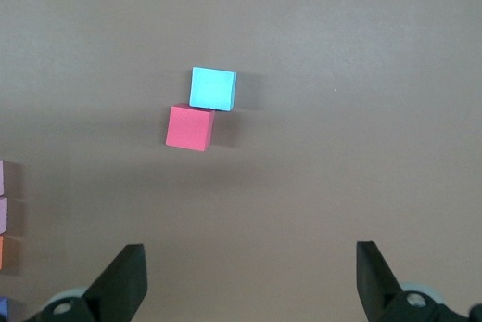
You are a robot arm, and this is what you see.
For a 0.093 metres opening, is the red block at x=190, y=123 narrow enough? yes
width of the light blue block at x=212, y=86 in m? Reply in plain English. Just about 0.065 metres.
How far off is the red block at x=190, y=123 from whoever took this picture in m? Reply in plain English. 0.536 metres.
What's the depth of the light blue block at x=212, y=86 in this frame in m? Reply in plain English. 0.531 metres or so.
